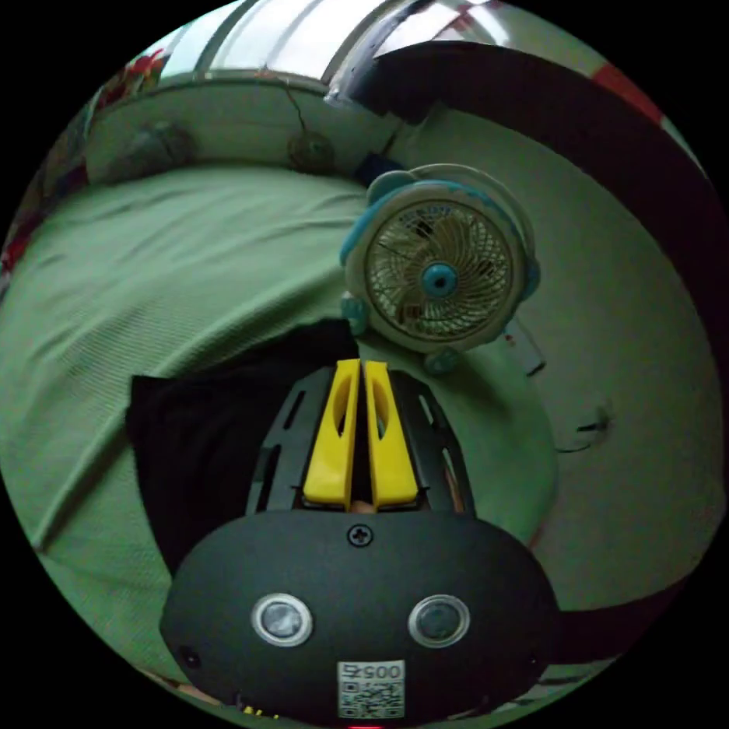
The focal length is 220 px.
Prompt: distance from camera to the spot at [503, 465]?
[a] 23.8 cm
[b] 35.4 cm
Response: [b] 35.4 cm

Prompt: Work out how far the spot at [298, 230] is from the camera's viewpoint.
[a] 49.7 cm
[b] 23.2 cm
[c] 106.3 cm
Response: [a] 49.7 cm

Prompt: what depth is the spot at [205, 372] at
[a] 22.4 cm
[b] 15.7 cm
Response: [a] 22.4 cm

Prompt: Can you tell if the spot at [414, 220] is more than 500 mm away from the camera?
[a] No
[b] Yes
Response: [a] No

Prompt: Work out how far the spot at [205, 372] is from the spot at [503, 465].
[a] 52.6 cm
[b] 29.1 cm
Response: [a] 52.6 cm

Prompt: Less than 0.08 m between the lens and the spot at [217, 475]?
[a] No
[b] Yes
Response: [a] No

